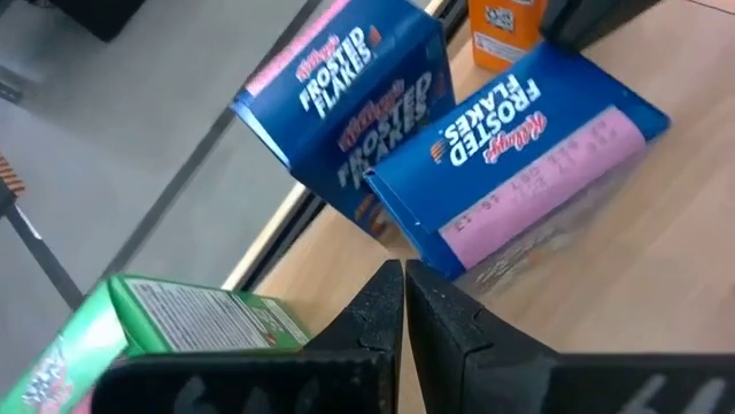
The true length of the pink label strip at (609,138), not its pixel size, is 2.1 inches.
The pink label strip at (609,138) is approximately 0.5 inches in width.
